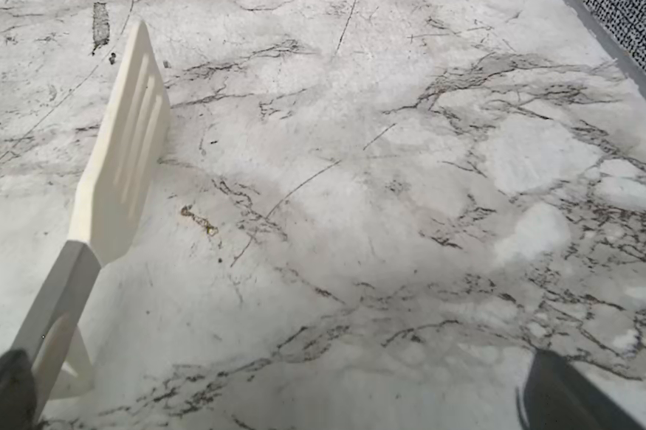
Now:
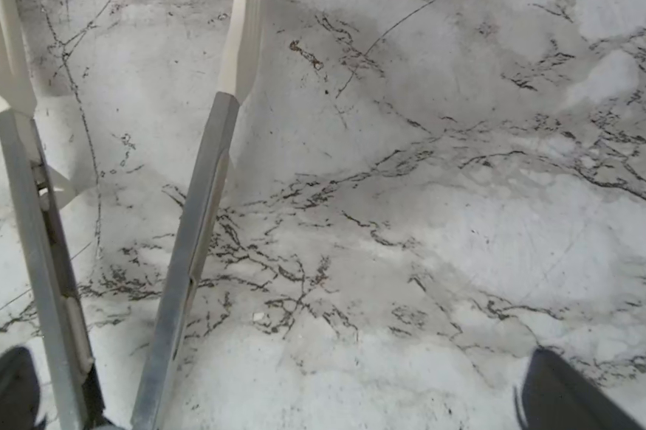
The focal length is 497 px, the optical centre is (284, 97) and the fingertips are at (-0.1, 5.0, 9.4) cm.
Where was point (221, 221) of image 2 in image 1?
out of view
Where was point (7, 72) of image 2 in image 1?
out of view
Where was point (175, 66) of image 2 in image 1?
[43, 239]
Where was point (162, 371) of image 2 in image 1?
out of view
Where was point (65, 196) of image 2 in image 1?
out of view
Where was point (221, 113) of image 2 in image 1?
[66, 264]
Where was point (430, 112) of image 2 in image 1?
[342, 278]
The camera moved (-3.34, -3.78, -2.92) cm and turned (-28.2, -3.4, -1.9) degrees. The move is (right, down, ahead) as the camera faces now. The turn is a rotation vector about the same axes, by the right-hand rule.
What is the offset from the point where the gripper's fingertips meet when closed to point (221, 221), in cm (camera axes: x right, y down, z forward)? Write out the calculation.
In image 1: out of view, so can't triangulate
Depth by eye ≈ 21.6 cm
Right of the camera ≈ -2.7 cm
Down from the camera ≈ 5.0 cm
From the fingertips = (right, down, depth) - fingertips = (-2.7, 5.0, 21.6) - (-0.1, 5.0, 9.4) = (-2.6, 0.0, 12.2) cm
Between the fingers? no
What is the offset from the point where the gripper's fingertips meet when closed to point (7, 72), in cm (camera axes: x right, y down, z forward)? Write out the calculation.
In image 1: out of view, so can't triangulate
Depth by eye ≈ 20.7 cm
Right of the camera = (x - centre x) · depth / focal length = (7 - 284) · 20.7 / 497 = -11.5 cm
Down from the camera = (y - centre y) · depth / focal length = (72 - 97) · 20.7 / 497 = -1.0 cm
From the fingertips = (right, down, depth) - fingertips = (-11.5, -1.0, 20.7) - (-0.1, 5.0, 9.4) = (-11.4, -6.0, 11.3) cm
Between the fingers? no
